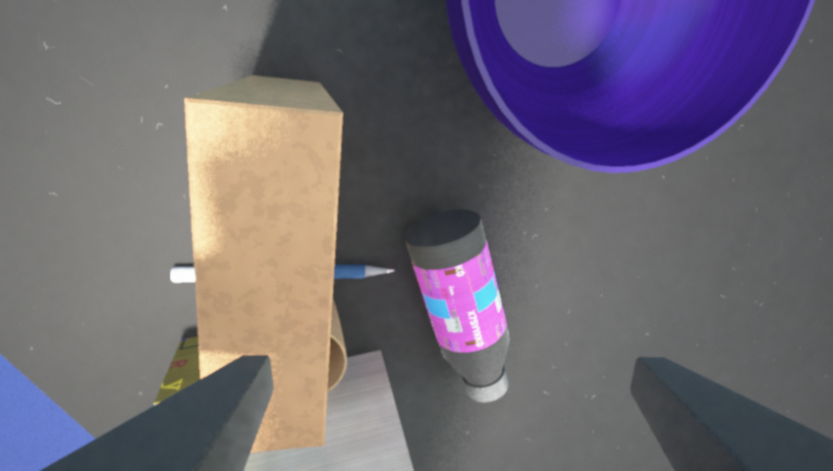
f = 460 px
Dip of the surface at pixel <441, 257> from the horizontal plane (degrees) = 23
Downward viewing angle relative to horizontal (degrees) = 65
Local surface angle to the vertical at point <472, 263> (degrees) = 71
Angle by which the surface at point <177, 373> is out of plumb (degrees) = 0
